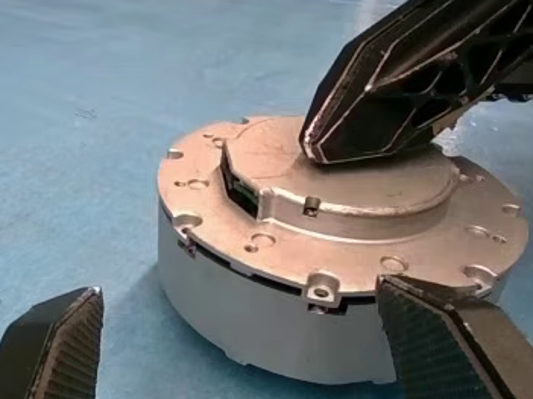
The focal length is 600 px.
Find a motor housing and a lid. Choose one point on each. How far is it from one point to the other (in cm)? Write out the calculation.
Motor housing: at (305, 317), depth ≈ 12.6 cm
Lid: at (381, 194), depth ≈ 13.5 cm
Gap across the image ≈ 3.3 cm
Depth gap = 13.5 − 12.6 = 0.9 cm
Distance = √(gap across the image² + depth gap²) = √(3.3² + 0.9²) = 3.4 cm
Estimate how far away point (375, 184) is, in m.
0.139
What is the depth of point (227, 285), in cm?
13.2
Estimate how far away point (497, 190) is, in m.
0.153
